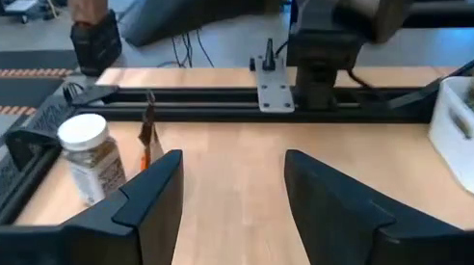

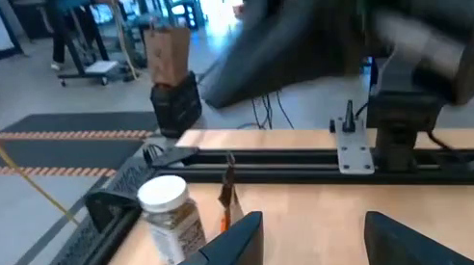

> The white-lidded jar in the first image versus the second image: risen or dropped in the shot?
Risen.
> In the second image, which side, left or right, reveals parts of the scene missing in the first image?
Left.
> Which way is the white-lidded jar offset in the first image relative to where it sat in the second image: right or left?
Left.
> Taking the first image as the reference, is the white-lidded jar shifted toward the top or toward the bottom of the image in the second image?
Toward the bottom.
